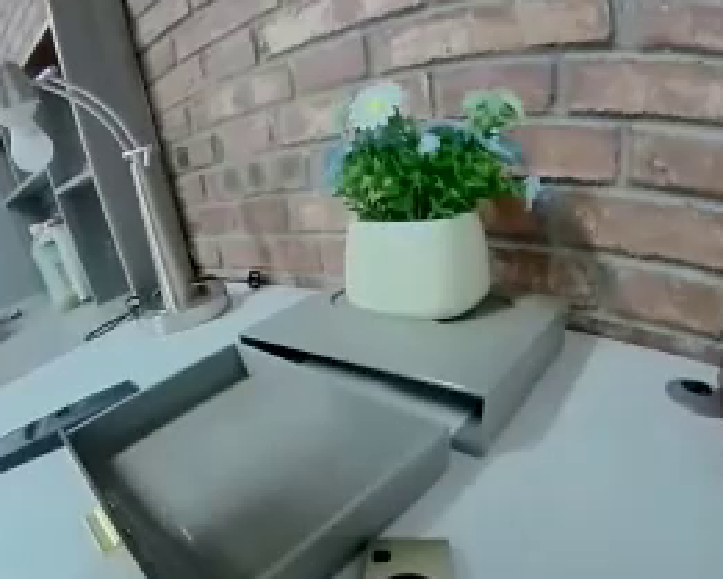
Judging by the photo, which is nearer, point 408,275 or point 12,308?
point 408,275

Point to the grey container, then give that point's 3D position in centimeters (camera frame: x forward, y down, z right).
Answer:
(247, 466), at (26.1, 11.8, -7.7)

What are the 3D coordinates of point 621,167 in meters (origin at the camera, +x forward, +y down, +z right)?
(0.361, -0.118, 0.225)

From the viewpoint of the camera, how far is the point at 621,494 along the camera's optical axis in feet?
0.692

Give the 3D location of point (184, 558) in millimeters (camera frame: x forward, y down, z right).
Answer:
(187, 145, -100)

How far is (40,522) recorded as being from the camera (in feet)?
0.726

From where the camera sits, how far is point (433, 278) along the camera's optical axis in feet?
1.127

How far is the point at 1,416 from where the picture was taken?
391 mm

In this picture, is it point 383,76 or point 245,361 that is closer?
point 245,361

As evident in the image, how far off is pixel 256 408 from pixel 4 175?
1.429 metres

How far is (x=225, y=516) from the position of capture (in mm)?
218

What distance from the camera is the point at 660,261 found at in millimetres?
358

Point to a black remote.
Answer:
[56, 433]

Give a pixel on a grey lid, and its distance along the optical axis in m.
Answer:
(480, 355), 0.288 m

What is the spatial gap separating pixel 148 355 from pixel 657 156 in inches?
22.60

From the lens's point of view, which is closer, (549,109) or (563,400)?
(563,400)

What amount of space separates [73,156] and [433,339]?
36.24 inches

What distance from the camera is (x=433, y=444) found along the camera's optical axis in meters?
0.225

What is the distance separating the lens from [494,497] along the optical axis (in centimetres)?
22.1

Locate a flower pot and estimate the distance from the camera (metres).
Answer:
(416, 261), 0.345 metres

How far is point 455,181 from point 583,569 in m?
0.263
